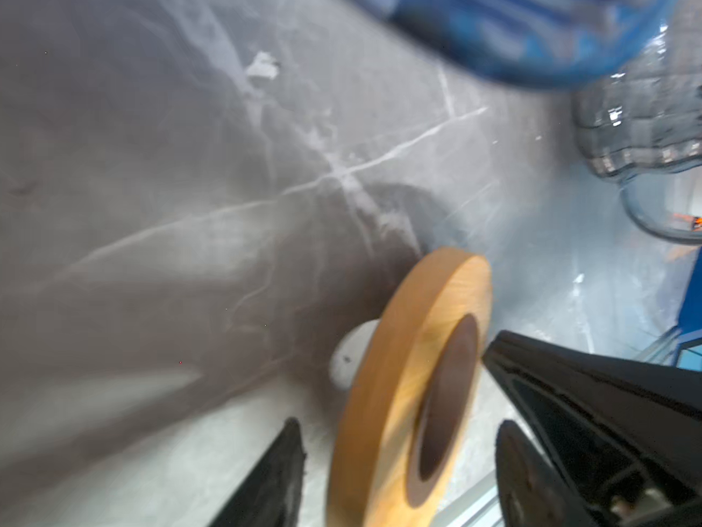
Relative to the camera, pixel (637, 413) sits at a depth of 4.5 in.
Relative to the camera, pixel (43, 354) sits at a depth of 3.4 in.
Relative to the camera, pixel (677, 337) sits at a depth of 23.1 in.
Relative to the camera, pixel (661, 41) sits at a depth of 4.9 in.
